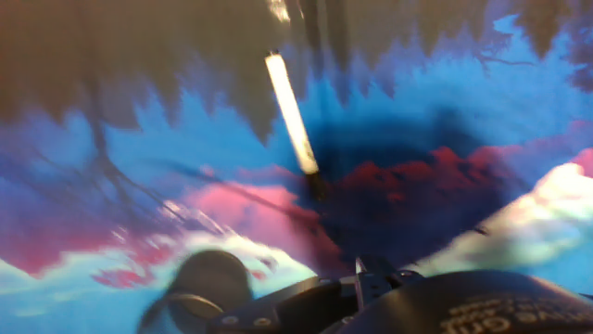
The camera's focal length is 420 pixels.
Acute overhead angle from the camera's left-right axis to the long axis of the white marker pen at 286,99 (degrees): 72 degrees
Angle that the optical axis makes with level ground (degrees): 76 degrees
